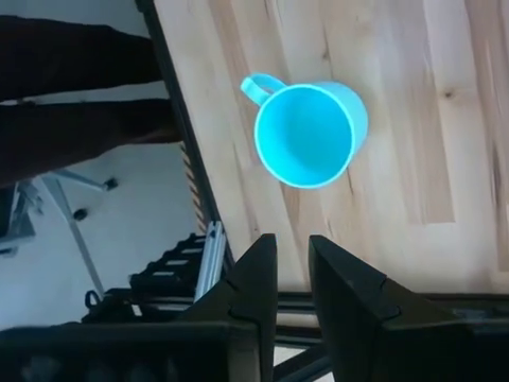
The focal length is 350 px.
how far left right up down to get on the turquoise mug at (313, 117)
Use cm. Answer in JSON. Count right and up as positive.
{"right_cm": 3.5, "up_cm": 0.1}
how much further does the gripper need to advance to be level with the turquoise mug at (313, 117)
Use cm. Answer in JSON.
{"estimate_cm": 26.5}
